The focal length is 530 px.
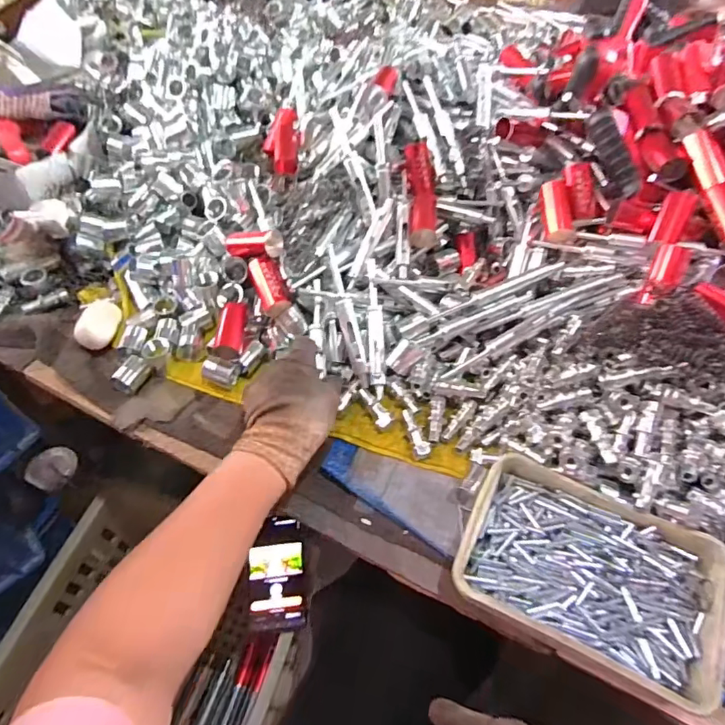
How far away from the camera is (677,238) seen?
0.519m

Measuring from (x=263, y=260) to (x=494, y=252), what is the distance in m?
0.284

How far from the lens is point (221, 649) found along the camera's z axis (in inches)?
37.47

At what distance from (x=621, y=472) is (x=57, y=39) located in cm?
109.7

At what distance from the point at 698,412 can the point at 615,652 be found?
0.220m

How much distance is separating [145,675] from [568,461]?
377 millimetres

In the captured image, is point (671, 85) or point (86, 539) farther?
point (86, 539)

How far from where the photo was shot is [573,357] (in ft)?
1.739

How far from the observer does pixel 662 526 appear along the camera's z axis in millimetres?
460

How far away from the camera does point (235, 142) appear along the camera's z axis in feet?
2.350

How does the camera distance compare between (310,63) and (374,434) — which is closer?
(374,434)

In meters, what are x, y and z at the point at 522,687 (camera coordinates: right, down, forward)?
(0.276, 0.562, 0.907)

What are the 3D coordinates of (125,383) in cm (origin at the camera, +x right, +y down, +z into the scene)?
(-25.3, 2.2, 56.1)

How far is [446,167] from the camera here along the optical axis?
65.9 centimetres

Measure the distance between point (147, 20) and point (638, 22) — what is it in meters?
0.876

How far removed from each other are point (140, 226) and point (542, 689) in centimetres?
96.2

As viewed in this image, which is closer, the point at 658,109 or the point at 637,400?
the point at 637,400

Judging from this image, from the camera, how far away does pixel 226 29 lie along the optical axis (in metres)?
0.804

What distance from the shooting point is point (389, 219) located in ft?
2.008

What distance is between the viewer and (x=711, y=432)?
1.523 ft

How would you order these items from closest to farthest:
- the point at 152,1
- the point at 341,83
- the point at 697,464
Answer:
1. the point at 697,464
2. the point at 341,83
3. the point at 152,1

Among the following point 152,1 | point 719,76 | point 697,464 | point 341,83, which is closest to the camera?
point 697,464

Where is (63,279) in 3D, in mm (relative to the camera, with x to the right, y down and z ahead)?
(-380, -106, 668)
